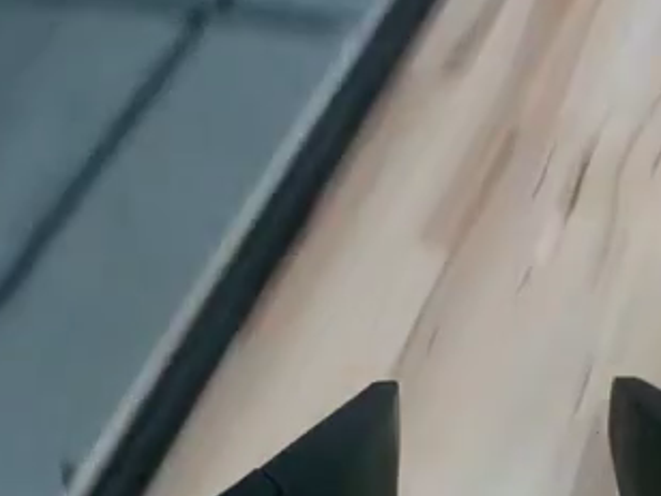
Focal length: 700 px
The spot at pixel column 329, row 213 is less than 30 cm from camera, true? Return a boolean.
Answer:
false
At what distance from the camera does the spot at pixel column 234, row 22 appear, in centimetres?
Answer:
Roughly 216.5 cm from the viewpoint.
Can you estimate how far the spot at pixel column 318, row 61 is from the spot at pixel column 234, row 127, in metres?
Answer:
Roughly 0.286 m in a straight line.
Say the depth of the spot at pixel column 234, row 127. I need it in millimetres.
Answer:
Somewhere near 1916 mm.
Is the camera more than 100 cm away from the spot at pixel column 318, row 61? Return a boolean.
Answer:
true
